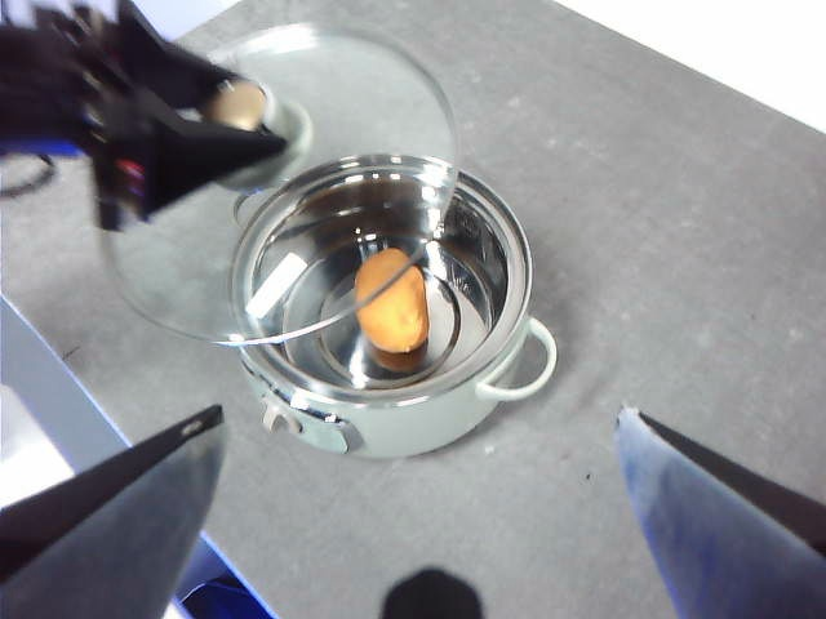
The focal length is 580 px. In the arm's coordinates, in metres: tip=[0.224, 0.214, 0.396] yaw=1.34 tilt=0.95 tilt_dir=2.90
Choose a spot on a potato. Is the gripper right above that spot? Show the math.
Potato: pixel (390, 299)
Spot straight below the gripper: (408, 610)
Offset right in the picture ≈ -0.021 m
Offset up in the picture ≈ 0.211 m
Picture right, in the arm's axes = (cos(yaw), sin(yaw)) = (cos(1.34), sin(1.34)) = (0.229, 0.973)
Picture up, in the arm's axes = (-sin(yaw), cos(yaw)) = (-0.973, 0.229)
Move = offset right × picture right + offset up × picture up = -0.021 × (0.229, 0.973) + 0.211 × (-0.973, 0.229) = (-0.210, 0.028) m
Goal = tip + move = (0.224, 0.214) + (-0.210, 0.028) = (0.014, 0.242) m
Length of the move = √((-0.210)² + 0.028²) = 0.212 m
Lined up (within 0.02 m)? 0.212 ≥ 0.02, so no
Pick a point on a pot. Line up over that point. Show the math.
Pot: pixel (511, 231)
Spot straight below the gripper: (408, 610)
Offset right in the picture ≈ 0.076 m
Offset up in the picture ≈ 0.257 m
Picture right, in the arm's axes = (cos(yaw), sin(yaw)) = (cos(1.34), sin(1.34)) = (0.229, 0.973)
Picture up, in the arm's axes = (-sin(yaw), cos(yaw)) = (-0.973, 0.229)
Move = offset right × picture right + offset up × picture up = 0.076 × (0.229, 0.973) + 0.257 × (-0.973, 0.229) = (-0.233, 0.133) m
Goal = tip + move = (0.224, 0.214) + (-0.233, 0.133) = (-0.009, 0.347) m
Length of the move = √((-0.233)² + 0.133²) = 0.268 m
Lined up already (within 0.02 m)? 0.268 ≥ 0.02, so no
